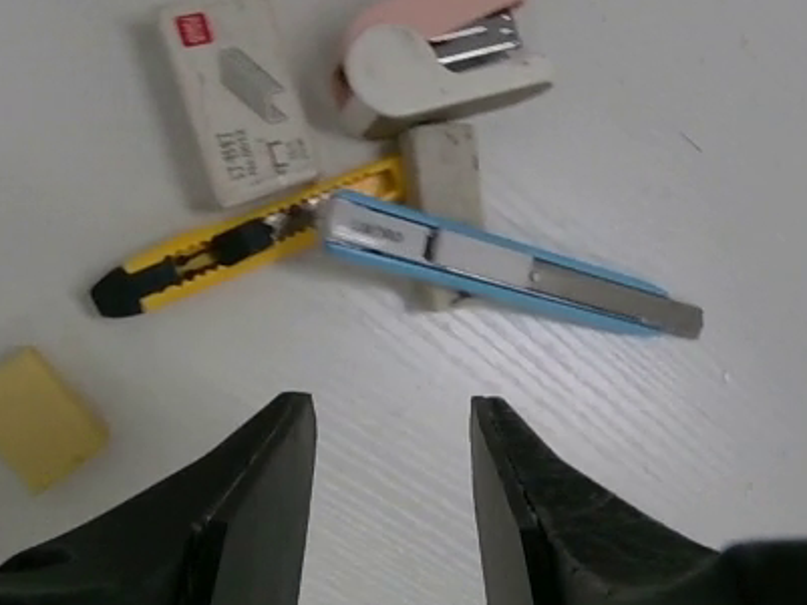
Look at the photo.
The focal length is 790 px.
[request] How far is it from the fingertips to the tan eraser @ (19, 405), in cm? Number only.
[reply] 10.6
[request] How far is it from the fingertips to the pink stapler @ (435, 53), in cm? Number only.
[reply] 11.6
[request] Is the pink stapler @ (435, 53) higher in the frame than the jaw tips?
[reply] yes
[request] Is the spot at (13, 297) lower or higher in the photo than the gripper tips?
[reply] higher
